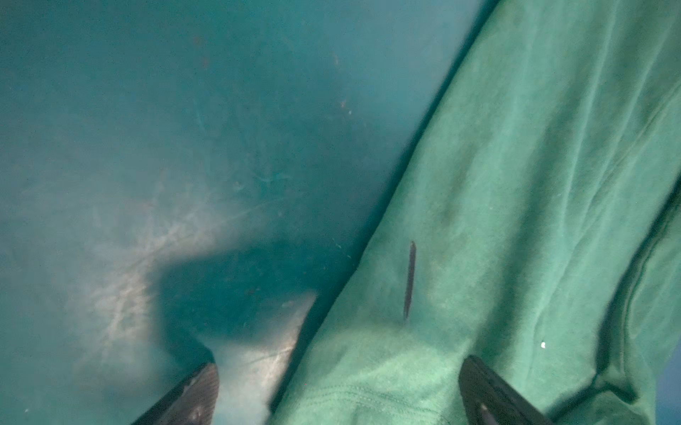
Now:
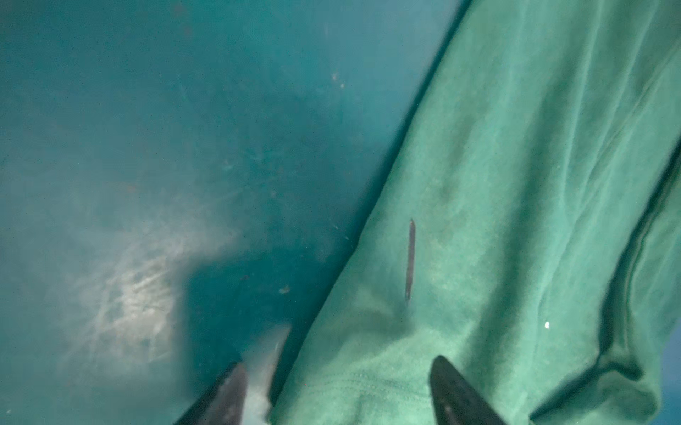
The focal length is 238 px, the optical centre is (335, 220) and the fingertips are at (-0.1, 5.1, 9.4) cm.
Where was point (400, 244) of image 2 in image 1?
[400, 264]
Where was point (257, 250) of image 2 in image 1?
[263, 266]
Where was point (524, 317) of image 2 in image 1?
[519, 340]
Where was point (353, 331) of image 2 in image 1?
[351, 345]
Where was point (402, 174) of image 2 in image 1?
[405, 198]
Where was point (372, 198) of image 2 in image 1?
[375, 219]
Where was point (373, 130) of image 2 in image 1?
[378, 155]
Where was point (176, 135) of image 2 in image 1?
[190, 157]
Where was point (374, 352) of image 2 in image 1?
[371, 366]
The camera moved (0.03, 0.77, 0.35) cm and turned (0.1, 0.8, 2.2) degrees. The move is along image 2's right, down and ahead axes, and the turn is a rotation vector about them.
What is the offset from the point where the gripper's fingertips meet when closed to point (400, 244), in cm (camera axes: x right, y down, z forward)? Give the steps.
In image 1: (400, 264)
Lens distortion: small, but non-square pixels can throw off triangulation
Depth by eye ≈ 10.6 cm
Right of the camera = (x - centre x) · depth / focal length = (400 - 335) · 10.6 / 238 = 2.9 cm
Down from the camera = (y - centre y) · depth / focal length = (244 - 220) · 10.6 / 238 = 1.1 cm
Offset = (right, down, depth) - fingertips = (2.9, 1.1, 10.6) - (-0.1, 5.1, 9.4) = (3.0, -4.0, 1.2) cm
Between the fingers? no
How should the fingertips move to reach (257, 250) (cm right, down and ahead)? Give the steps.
In image 1: (263, 266)
Lens distortion: small
Without the rotation = (263, 266) rotated by (-0.1, -0.8, -2.2) degrees = (261, 269)
Shift in y = 269 - 250 = 19 px
Pixels from centre = 269 - 220 = 49 px
Depth = (focal length · move down - pixels from centre · move ahead) / shift = (238 · 0.77 - 49 · 0.35) / 19 = (183.26 - 17.15) / 19 = 166.11 / 19 = 8.7 cm
Right of the camera = (x - centre x) · depth / focal length = (257 - 335) · 8.7 / 238 = -2.9 cm
Down from the camera = (y - centre y) · depth / focal length = (250 - 220) · 8.7 / 238 = 1.1 cm
Offset = (right, down, depth) - fingertips = (-2.9, 1.1, 8.7) - (-0.1, 5.1, 9.4) = (-2.8, -4.0, -0.7) cm
Between the fingers? no
